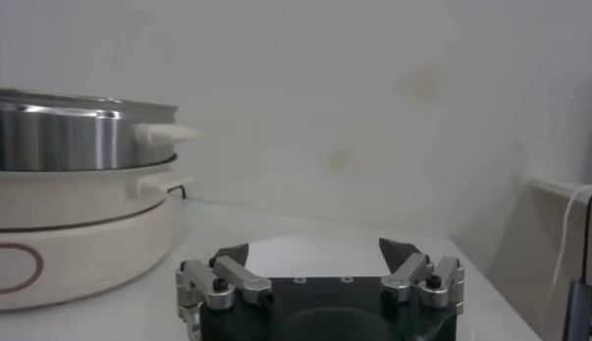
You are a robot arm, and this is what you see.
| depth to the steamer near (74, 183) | 32.8 cm |
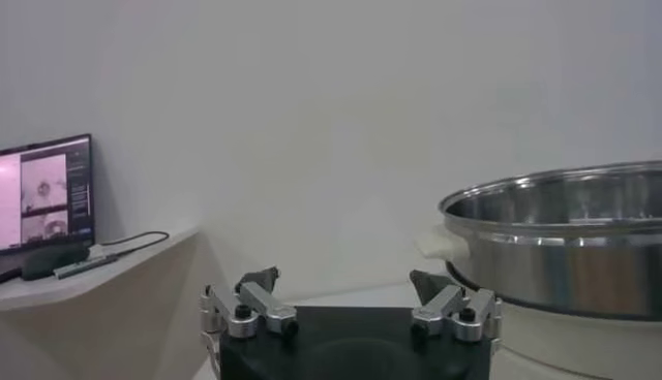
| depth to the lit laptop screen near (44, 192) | 77.7 cm |
